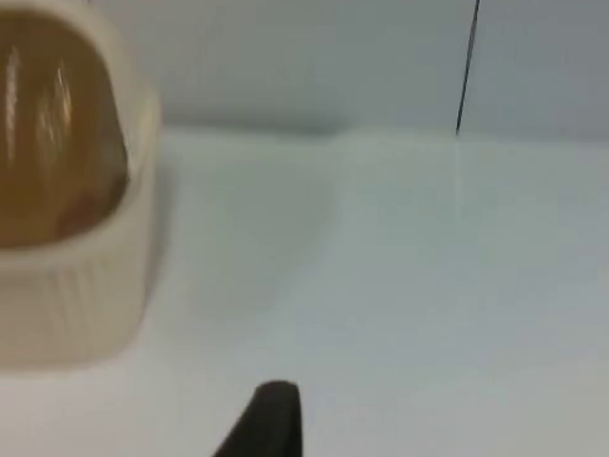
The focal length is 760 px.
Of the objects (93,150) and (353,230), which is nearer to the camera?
(93,150)

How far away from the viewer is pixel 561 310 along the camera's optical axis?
2.036 ft

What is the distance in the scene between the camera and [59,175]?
0.497 meters

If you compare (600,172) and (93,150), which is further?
(600,172)

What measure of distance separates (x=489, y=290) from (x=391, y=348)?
10.9cm

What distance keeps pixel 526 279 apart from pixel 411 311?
110mm

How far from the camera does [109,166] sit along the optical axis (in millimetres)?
535

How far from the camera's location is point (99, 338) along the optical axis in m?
0.564

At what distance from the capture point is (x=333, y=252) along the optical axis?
683mm

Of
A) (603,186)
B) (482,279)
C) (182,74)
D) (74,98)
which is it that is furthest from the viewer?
(182,74)

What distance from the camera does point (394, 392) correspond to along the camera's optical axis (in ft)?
1.831

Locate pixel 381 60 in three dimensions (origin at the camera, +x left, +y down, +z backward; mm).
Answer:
(-80, -175, -794)

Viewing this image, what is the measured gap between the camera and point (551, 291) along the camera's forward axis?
638mm

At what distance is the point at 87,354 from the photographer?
569 millimetres

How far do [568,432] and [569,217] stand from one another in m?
0.253

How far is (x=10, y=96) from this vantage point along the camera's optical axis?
498mm

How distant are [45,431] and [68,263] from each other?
132mm

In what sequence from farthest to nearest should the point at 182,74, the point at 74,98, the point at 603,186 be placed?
the point at 182,74
the point at 603,186
the point at 74,98

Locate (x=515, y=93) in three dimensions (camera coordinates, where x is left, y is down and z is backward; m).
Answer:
(-0.222, -0.142, -0.799)

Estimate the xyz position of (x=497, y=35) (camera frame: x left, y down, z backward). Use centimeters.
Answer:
(-19.2, -19.2, -75.8)

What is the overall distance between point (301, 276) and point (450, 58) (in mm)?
292

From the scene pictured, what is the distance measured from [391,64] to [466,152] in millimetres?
123

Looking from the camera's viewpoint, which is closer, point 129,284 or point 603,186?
point 129,284
